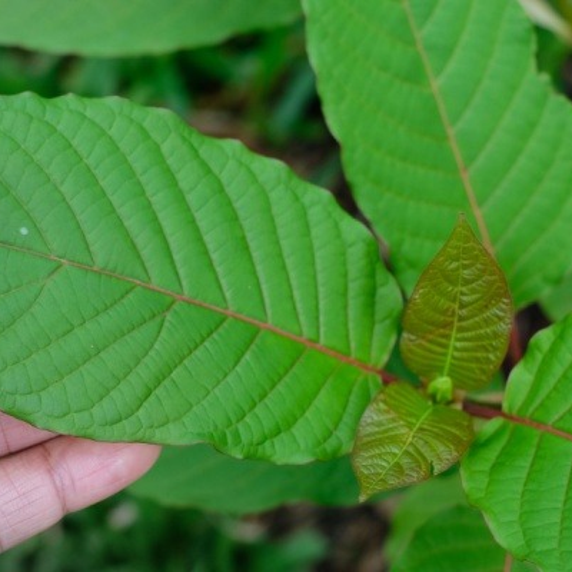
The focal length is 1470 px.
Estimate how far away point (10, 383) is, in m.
0.308
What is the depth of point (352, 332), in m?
0.328
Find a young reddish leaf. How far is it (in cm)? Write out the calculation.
Position in the image: (458, 315)
Edge pixels: (452, 383), (464, 216)
Span in pixels = sqrt((464 - 452)^2 + (383 - 216)^2) = 167 px
True span ≈ 3.6 cm
Distance from the camera = focal length * true span / span in pixels = 1470 * 3.6 / 167 = 31.7 cm
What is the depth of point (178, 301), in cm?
31.9
